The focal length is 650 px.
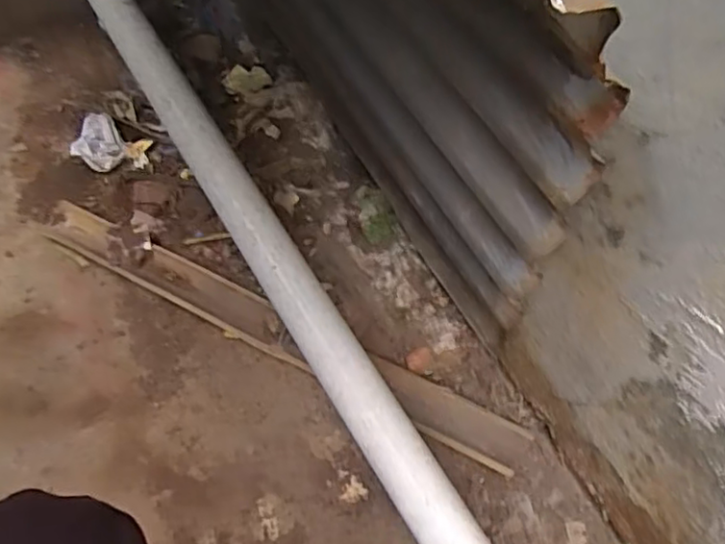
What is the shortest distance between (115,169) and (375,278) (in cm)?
39.6

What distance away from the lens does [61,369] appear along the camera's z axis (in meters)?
0.749

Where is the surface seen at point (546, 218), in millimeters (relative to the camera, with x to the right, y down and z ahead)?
(135, -39, 481)

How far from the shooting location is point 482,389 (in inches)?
27.83

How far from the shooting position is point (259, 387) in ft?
2.411

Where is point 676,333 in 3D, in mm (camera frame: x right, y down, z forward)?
(195, 38, 406)

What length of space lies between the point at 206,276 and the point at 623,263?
50.8cm

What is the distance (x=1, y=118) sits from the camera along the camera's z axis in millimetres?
939

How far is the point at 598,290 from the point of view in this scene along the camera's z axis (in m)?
0.466

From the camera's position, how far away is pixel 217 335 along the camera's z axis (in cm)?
75.7

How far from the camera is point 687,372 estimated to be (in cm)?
41.5

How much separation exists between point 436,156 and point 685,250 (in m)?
0.267

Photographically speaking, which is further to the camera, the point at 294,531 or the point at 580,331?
the point at 294,531

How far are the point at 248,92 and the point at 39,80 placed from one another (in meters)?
0.351

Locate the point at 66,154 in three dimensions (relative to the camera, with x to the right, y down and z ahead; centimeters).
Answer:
(-40.9, -16.3, 90.6)

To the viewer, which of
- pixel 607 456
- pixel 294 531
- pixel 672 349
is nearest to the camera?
pixel 672 349

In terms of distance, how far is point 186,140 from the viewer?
663 mm

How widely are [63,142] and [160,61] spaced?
0.300 meters

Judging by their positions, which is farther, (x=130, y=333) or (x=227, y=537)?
(x=130, y=333)

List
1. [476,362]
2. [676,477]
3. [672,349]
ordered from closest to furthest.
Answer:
[672,349], [676,477], [476,362]

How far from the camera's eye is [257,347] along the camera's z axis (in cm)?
74.7

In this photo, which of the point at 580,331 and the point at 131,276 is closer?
the point at 580,331

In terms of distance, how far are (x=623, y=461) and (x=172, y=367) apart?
481 millimetres
